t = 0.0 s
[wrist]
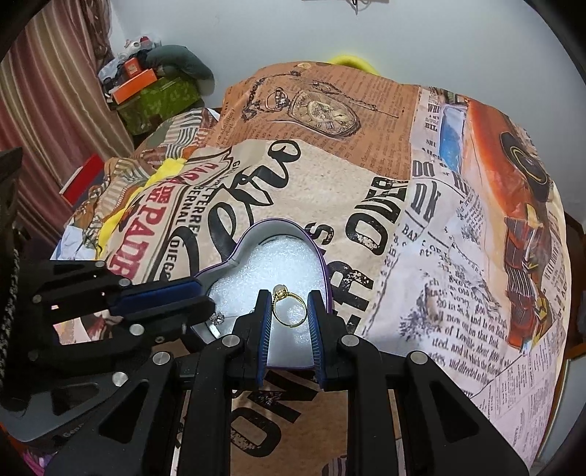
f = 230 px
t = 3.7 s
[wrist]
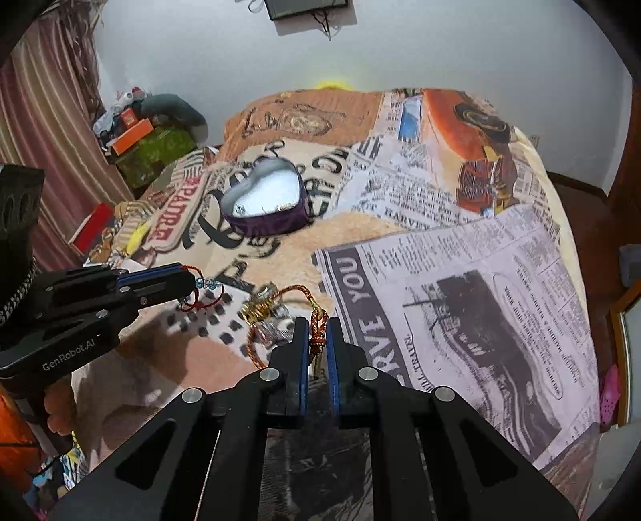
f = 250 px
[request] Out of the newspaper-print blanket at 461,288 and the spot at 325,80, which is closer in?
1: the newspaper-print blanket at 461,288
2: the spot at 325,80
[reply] 1
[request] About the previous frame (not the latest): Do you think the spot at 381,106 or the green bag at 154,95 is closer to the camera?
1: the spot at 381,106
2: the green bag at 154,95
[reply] 1
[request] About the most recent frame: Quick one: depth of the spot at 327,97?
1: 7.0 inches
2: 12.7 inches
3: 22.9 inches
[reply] 3
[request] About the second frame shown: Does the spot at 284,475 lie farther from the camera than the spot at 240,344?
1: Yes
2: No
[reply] 2
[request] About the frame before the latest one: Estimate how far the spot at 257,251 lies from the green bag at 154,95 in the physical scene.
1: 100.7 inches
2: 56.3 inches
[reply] 2
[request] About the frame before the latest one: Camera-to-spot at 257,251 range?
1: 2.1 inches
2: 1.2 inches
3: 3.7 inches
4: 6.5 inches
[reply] 4
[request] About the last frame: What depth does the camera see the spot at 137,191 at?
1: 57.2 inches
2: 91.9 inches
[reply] 1
